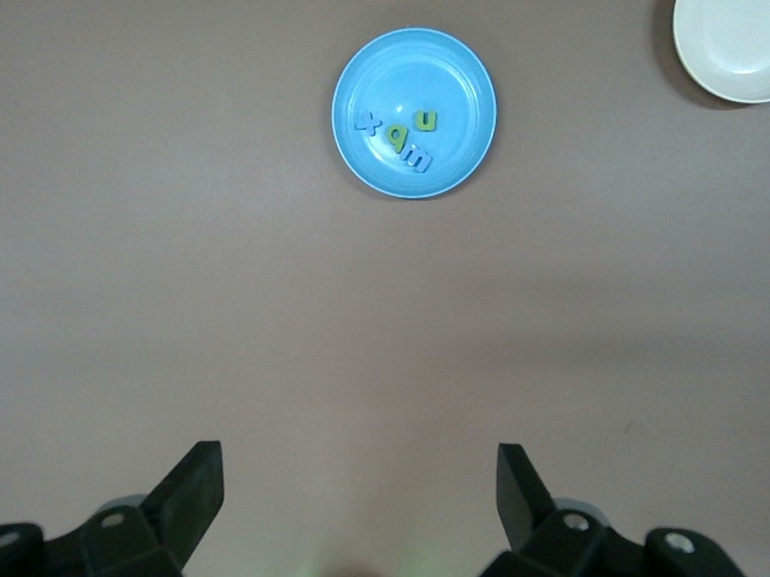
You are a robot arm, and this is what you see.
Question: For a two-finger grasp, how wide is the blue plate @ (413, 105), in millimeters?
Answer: Looks like 200 millimeters.

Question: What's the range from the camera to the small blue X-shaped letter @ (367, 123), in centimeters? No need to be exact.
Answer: The camera is 58 centimeters from the small blue X-shaped letter @ (367, 123).

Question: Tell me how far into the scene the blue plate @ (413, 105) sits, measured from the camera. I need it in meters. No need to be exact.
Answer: I'd say 0.58 meters.

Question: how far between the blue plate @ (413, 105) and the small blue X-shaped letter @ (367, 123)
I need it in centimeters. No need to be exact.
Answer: Approximately 6 centimeters.

